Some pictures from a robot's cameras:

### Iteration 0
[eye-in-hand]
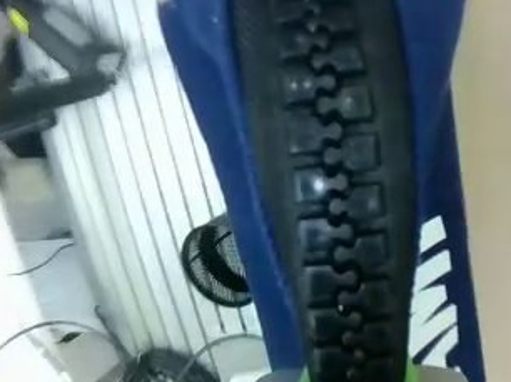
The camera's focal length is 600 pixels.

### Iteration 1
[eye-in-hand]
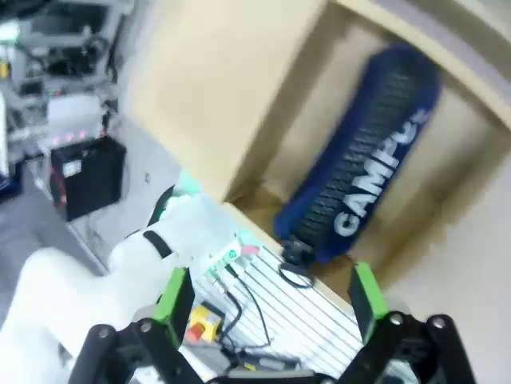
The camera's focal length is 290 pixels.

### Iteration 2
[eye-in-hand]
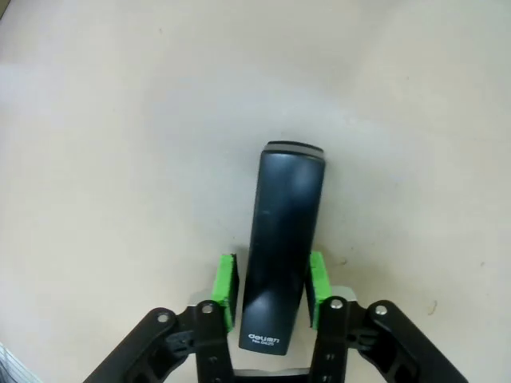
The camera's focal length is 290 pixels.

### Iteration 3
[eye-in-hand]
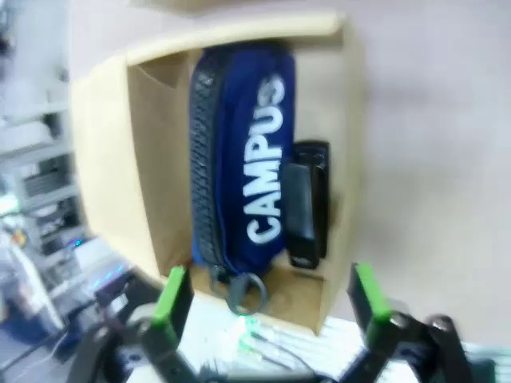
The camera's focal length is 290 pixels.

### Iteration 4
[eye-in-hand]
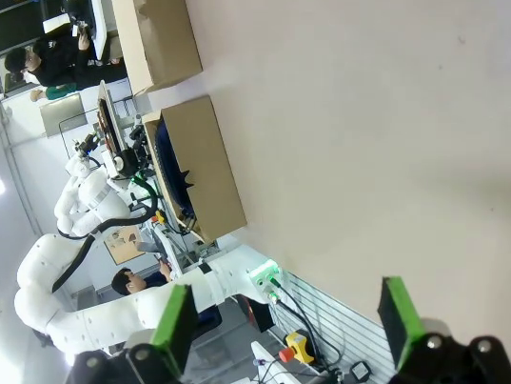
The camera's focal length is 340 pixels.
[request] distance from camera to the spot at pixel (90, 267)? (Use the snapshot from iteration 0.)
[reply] Somewhere near 75.8 centimeters.
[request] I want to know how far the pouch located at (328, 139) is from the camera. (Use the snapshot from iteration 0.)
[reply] Estimated at 9.4 centimeters.
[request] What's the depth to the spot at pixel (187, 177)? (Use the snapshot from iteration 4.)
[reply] Somewhere near 55.1 centimeters.
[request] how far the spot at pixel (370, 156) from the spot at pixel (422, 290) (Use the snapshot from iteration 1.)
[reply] Straight line: 21.5 centimeters.
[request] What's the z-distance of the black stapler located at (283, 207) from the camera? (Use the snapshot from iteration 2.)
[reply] 11.7 centimeters.
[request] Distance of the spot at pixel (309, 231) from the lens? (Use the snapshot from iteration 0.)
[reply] Somewhere near 9.5 centimeters.
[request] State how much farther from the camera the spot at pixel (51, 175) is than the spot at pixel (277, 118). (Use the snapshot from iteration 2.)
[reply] 2.6 centimeters, approximately.
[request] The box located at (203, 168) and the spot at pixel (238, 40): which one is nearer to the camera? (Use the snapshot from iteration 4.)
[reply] The spot at pixel (238, 40) is closest.
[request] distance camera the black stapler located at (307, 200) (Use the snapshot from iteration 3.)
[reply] The depth is 22.7 centimeters.
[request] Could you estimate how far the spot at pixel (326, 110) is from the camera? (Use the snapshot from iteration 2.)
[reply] Maybe 16.2 centimeters.
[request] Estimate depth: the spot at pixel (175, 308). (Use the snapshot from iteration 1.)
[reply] Roughly 11.0 centimeters from the viewpoint.
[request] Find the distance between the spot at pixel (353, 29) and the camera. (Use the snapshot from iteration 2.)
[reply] Roughly 15.5 centimeters.
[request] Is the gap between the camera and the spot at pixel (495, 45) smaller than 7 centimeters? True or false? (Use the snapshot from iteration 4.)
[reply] False
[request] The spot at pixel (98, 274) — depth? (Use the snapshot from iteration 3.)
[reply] Roughly 188.0 centimeters from the viewpoint.
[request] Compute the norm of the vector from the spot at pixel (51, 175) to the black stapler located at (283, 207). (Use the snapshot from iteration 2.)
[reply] Close to 19.4 centimeters.
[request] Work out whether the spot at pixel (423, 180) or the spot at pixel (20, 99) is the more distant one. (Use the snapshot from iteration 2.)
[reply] The spot at pixel (20, 99) is the more distant one.
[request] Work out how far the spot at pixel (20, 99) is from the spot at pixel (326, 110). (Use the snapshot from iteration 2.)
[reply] Close to 26.8 centimeters.
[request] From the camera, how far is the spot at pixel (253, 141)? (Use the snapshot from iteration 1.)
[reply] Estimated at 26.5 centimeters.
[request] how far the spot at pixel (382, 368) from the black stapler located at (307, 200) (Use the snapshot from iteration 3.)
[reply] Straight line: 16.2 centimeters.
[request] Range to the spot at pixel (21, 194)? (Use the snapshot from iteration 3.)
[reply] 133.1 centimeters.
